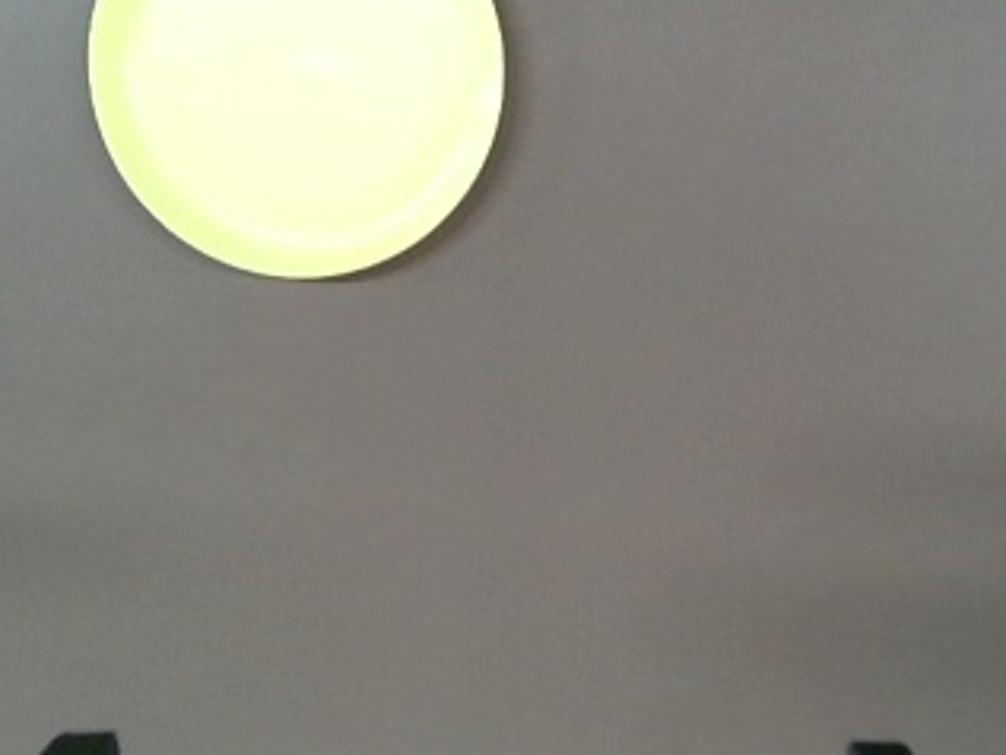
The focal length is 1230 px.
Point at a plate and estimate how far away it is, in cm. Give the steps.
Position in the image: (299, 68)
Edge pixels: (90, 65), (503, 65)
Apparent size = 503 - 90 = 413 px
Physical size ≈ 18.2 cm
Depth = focal length × physical size / apparent size = 1230 × 18.2 / 413 = 54.2 cm
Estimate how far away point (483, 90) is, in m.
0.546
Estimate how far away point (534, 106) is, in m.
0.557
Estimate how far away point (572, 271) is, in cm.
56.8
